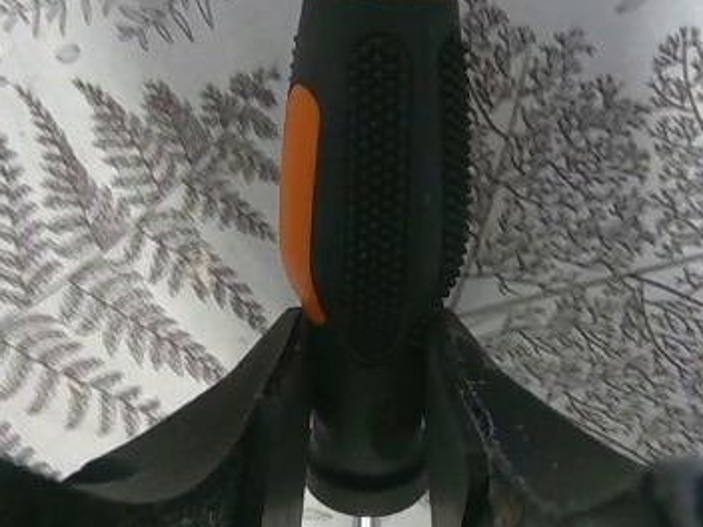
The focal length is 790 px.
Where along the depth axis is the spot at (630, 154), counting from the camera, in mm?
about 134 millimetres
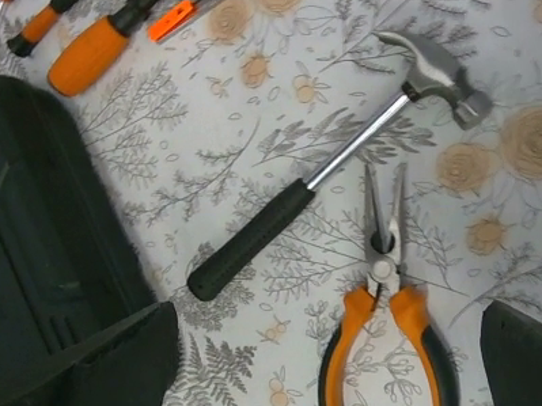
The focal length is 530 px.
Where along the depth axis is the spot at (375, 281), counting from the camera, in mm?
about 289 millimetres
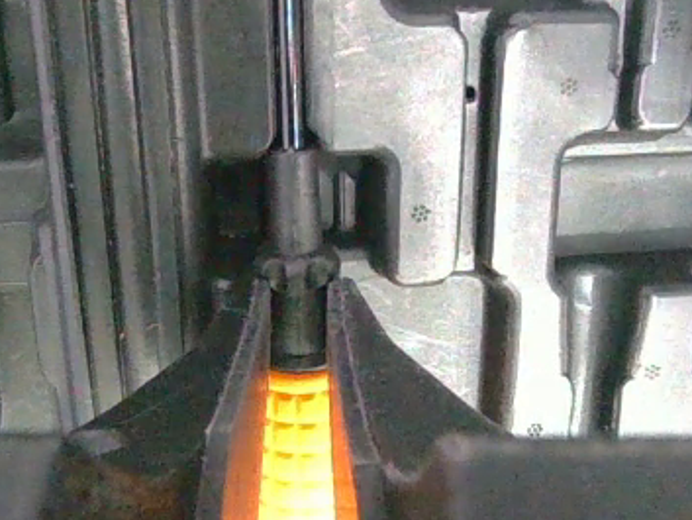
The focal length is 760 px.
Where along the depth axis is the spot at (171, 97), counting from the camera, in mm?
about 126 millimetres
